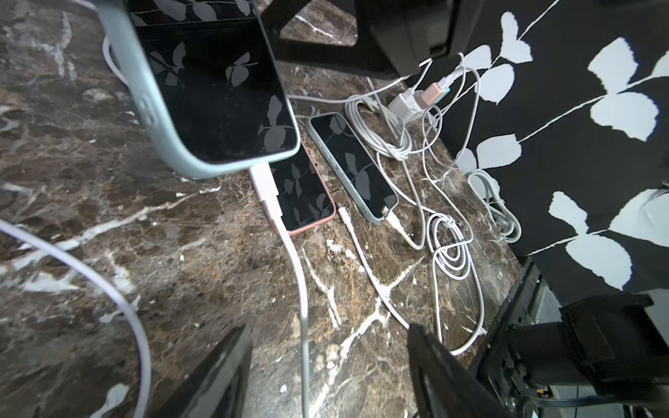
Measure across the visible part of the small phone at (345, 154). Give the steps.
Real size ≈ 15.0 cm
Opposite edges: (320, 115), (385, 213)
Apparent size = √((385 − 320)² + (213 − 115)²) = 118 px
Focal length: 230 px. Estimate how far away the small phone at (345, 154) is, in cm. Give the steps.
Depth = focal length × real size / apparent size = 230 × 15.0 / 118 = 29.2 cm
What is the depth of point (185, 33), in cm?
9.0
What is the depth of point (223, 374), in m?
0.070
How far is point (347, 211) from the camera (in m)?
0.272
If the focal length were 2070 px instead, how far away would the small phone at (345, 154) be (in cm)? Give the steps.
Depth = focal length × real size / apparent size = 2070 × 15.0 / 118 = 263.1 cm
